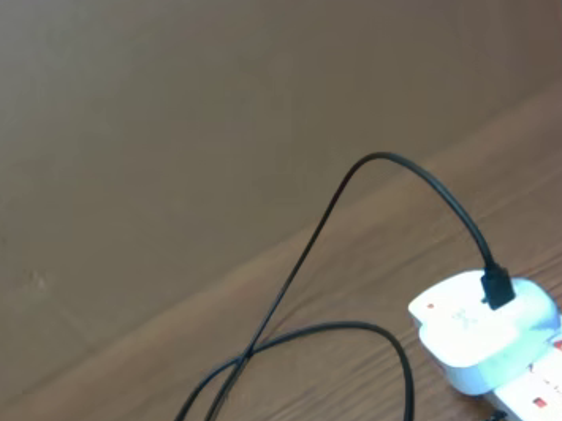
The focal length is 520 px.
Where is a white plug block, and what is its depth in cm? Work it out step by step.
Pixel: (483, 342)
Edges: (435, 359), (537, 286)
Apparent size = √((537 − 435)² + (359 − 286)²) = 125 px
True size ≈ 6.9 cm
Distance from the camera = focal length × true size / apparent size = 520 × 6.9 / 125 = 28.7 cm
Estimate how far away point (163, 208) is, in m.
0.598
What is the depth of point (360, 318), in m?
0.437
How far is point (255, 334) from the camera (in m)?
0.479
